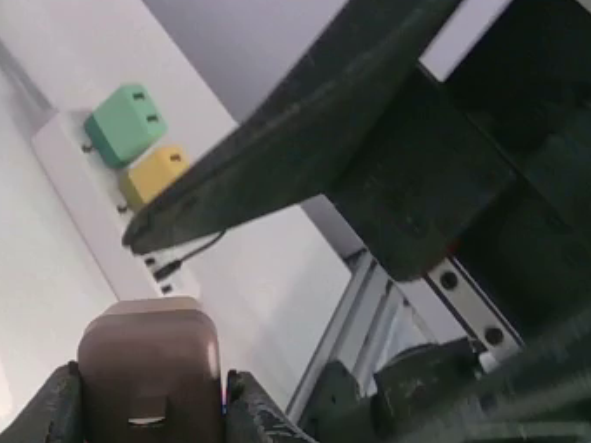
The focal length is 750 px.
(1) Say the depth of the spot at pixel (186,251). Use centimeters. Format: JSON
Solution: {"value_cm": 55.6}
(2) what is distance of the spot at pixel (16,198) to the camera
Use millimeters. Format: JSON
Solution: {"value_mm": 472}
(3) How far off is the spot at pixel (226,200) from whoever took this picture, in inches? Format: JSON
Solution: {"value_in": 7.7}
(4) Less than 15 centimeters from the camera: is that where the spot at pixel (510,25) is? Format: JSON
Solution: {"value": false}
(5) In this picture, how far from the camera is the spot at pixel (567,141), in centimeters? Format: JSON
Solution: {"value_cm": 19.2}
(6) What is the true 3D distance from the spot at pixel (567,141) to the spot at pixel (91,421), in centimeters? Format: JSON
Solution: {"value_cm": 13.0}
